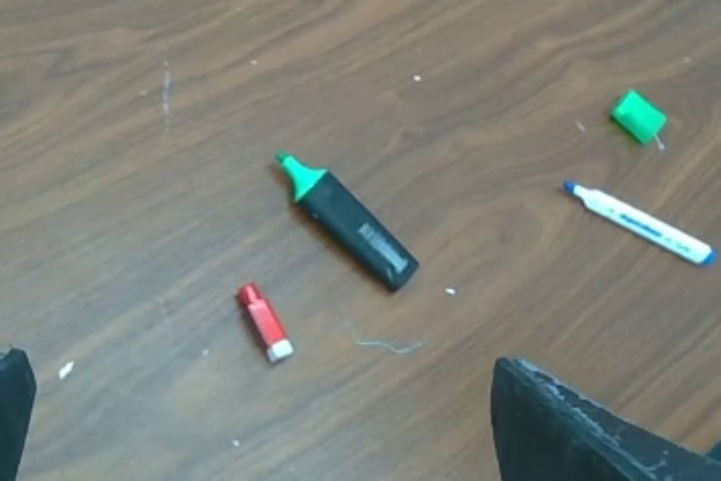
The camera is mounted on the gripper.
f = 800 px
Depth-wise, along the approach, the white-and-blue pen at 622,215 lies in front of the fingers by 0.267 meters.
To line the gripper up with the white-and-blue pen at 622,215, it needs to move 0.214 meters right.
